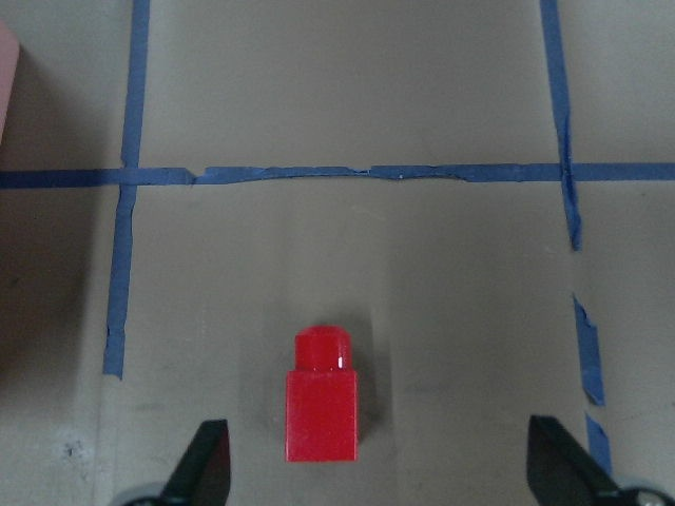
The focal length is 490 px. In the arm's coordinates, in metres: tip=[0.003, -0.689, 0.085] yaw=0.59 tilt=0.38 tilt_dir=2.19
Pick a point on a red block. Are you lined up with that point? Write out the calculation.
Red block: at (322, 382)
Where the gripper would land: (367, 415)
Error right in the picture ≈ -0.020 m
Error up in the picture ≈ 0.016 m
Picture right, in the arm's axes = (cos(yaw), sin(yaw)) = (cos(0.59), sin(0.59)) = (0.831, 0.556)
Picture up, in the arm's axes = (-sin(yaw), cos(yaw)) = (-0.556, 0.831)
Move = error right × picture right + error up × picture up = -0.020 × (0.831, 0.556) + 0.016 × (-0.556, 0.831) = (-0.026, 0.002) m
New position = tip + move = (0.003, -0.689) + (-0.026, 0.002) = (-0.023, -0.687) m
Length of the move = √((-0.026)² + 0.002²) = 0.026 m
Lined up (within 0.02 m)? 0.026 ≥ 0.02, so no
